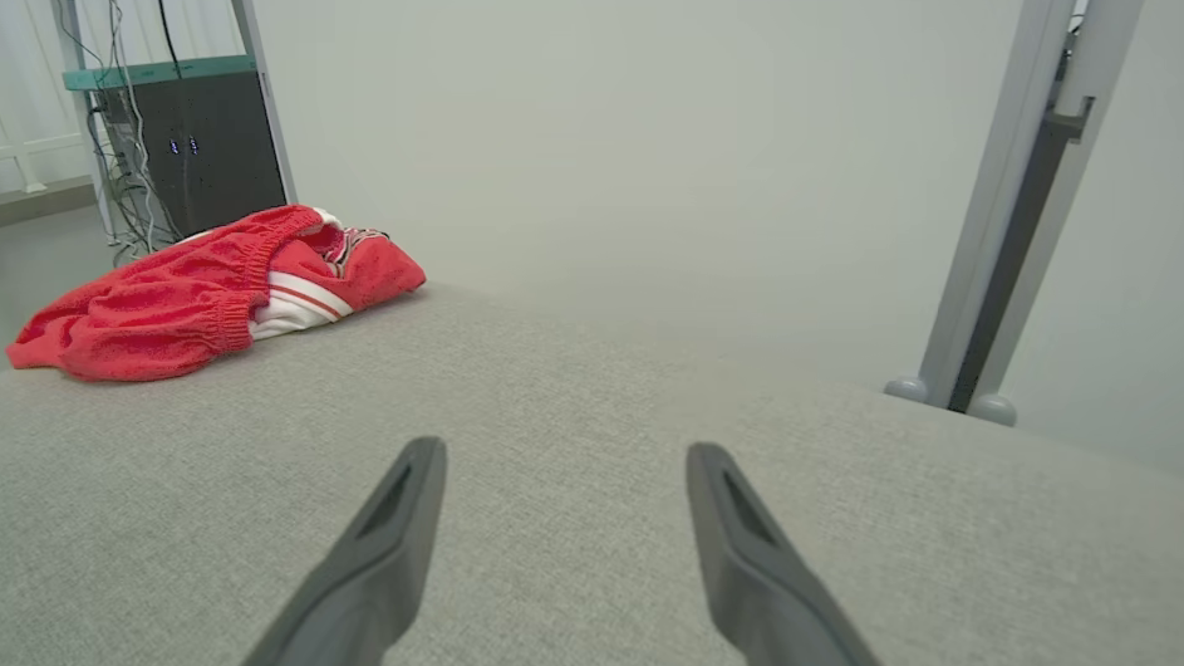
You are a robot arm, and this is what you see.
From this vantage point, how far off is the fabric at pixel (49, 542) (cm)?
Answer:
25.7 centimeters
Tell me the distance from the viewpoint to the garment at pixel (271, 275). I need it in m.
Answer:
0.429 meters
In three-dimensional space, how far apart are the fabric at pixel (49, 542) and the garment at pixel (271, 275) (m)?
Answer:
0.232 meters
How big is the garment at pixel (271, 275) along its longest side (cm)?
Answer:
27.5 centimeters
